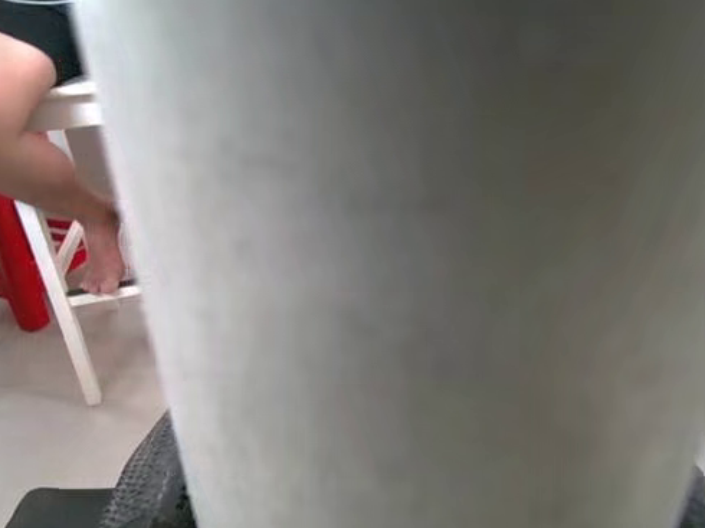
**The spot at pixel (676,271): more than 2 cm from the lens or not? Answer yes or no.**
Yes.

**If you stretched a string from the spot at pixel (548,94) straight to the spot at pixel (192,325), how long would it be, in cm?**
3 cm.

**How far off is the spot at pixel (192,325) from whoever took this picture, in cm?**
5 cm.

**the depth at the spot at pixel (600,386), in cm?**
5 cm.

